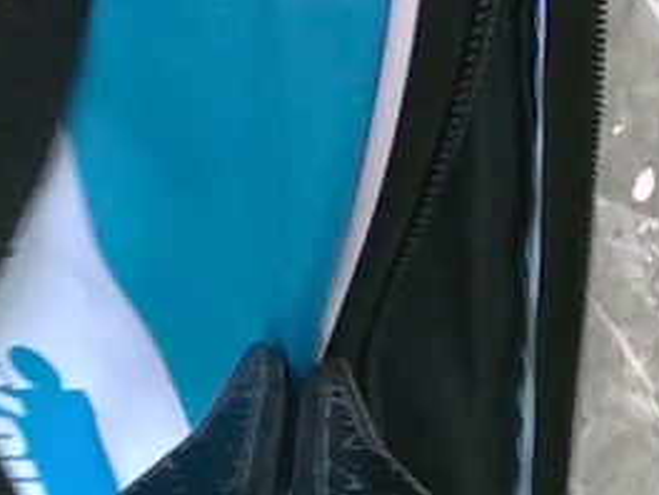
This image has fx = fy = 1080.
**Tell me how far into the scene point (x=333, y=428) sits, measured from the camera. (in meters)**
around 0.110 meters

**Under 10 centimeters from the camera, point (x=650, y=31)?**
no

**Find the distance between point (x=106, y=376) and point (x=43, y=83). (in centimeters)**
around 6.0 centimeters

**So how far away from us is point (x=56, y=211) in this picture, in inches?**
around 8.5 inches

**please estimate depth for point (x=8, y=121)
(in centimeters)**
around 21.0 centimeters

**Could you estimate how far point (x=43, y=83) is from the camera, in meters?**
around 0.206 meters

